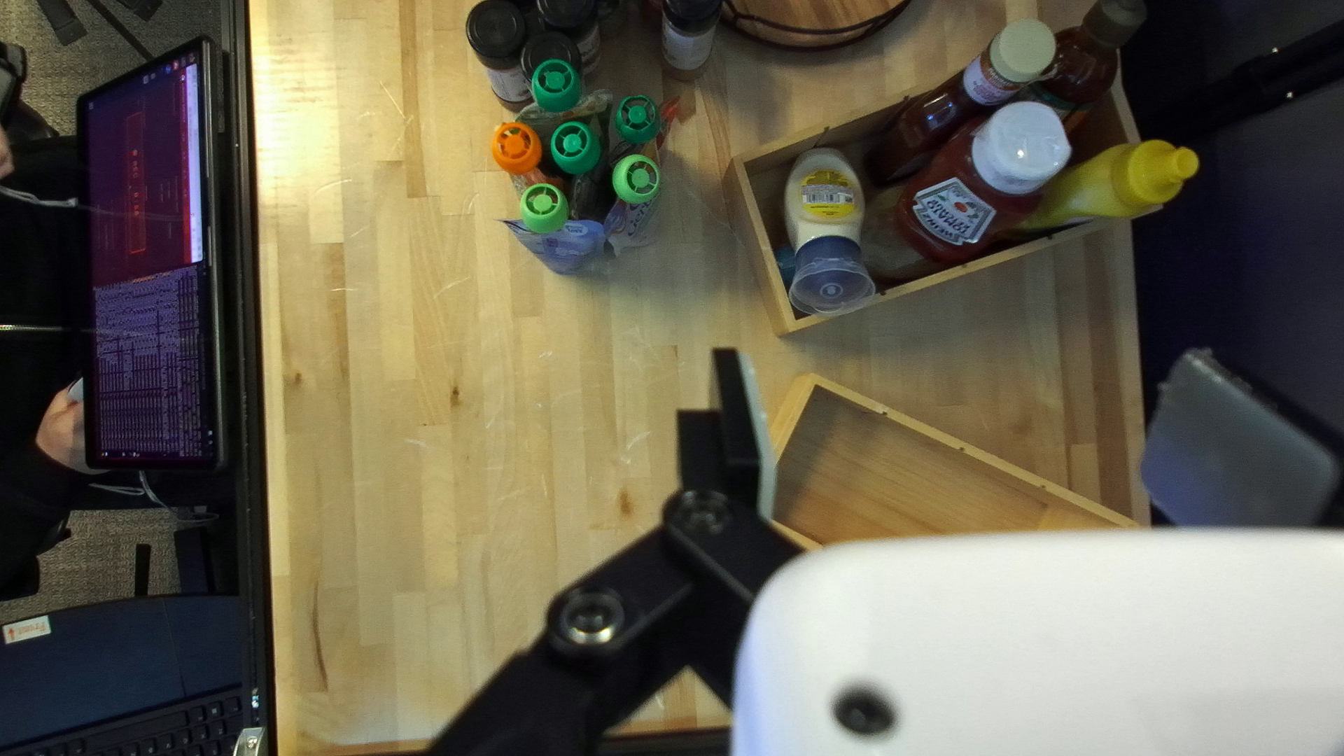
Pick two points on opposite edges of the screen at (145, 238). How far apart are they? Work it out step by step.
True span: about 34.9 cm
Edges: (140, 70), (153, 463)
Span in pixels = sqrt((153 - 140)^2 + (463 - 70)^2) = 393 px
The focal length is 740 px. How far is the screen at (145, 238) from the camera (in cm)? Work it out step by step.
Distance from the camera = focal length * true span / span in pixels = 740 * 34.9 / 393 = 65.7 cm
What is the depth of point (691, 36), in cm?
56.5
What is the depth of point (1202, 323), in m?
0.78
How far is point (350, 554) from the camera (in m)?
0.63
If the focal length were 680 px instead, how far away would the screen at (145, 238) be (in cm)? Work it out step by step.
Distance from the camera = focal length * true span / span in pixels = 680 * 34.9 / 393 = 60.4 cm
